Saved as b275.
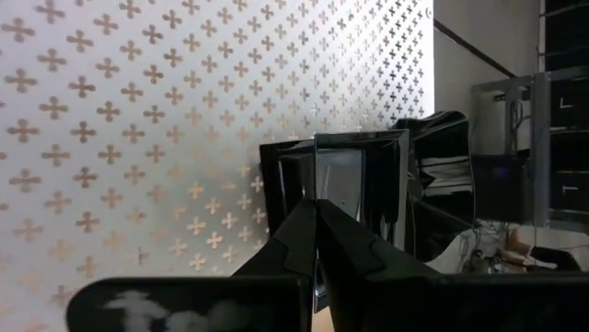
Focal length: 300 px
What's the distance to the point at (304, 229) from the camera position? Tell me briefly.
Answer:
The depth is 80 mm.
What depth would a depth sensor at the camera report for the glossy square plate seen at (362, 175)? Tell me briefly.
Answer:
Approximately 147 mm.
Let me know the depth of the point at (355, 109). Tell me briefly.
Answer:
It's roughly 198 mm from the lens.
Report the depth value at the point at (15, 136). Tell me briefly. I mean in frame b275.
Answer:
It's about 94 mm away.
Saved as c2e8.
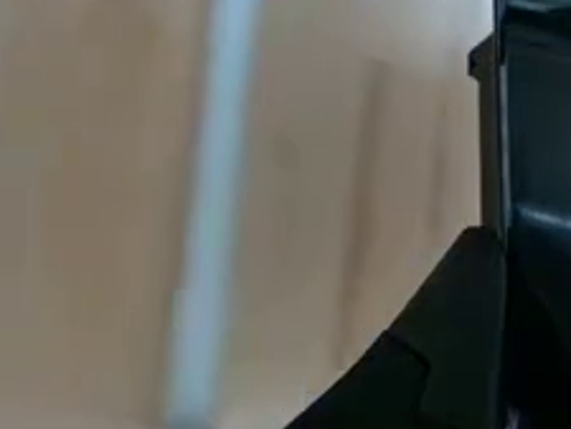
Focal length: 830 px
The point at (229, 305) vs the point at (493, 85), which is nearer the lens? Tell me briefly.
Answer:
The point at (493, 85) is closer to the camera.
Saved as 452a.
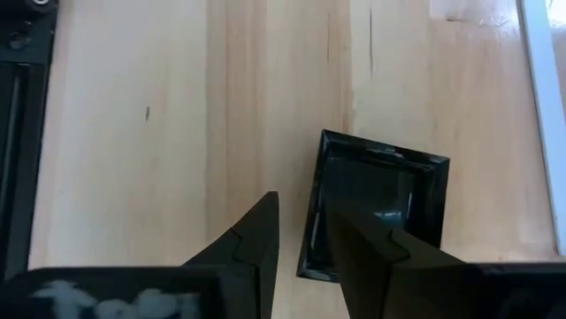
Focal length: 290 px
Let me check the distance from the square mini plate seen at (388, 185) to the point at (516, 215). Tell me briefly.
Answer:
My estimate is 76 mm.
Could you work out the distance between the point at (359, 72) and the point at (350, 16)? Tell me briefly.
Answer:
Best guess: 30 mm.
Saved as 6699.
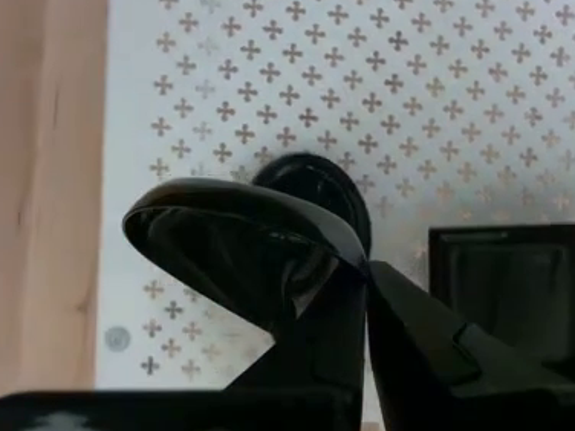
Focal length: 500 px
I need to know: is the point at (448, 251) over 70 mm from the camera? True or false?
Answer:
True
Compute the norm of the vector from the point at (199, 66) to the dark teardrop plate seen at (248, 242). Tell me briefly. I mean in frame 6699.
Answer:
approx 96 mm
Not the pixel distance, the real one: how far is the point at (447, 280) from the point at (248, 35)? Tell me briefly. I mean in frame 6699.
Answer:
Best guess: 117 mm.
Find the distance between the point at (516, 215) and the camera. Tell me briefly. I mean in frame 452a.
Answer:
Looks like 148 mm.
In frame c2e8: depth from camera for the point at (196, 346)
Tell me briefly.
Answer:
About 286 mm from the camera.
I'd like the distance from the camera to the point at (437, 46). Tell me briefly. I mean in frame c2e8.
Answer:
I'd estimate 355 mm.
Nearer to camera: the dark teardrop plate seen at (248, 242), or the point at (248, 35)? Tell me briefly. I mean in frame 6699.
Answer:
The dark teardrop plate seen at (248, 242) is closer.
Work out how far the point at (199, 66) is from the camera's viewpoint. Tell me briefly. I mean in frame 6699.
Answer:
The depth is 191 mm.
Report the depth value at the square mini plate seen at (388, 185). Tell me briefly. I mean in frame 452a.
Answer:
It's roughly 132 mm from the lens.
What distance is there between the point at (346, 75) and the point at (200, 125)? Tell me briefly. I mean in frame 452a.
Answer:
I get 75 mm.
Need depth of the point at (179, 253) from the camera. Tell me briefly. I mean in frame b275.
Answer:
About 127 mm.
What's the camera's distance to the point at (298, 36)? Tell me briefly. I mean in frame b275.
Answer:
The point at (298, 36) sits about 167 mm away.
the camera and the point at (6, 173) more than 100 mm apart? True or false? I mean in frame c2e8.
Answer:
True
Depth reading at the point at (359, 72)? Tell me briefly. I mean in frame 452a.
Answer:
The point at (359, 72) sits about 146 mm away.
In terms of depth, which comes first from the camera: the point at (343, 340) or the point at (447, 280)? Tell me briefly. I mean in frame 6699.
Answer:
The point at (343, 340), I think.
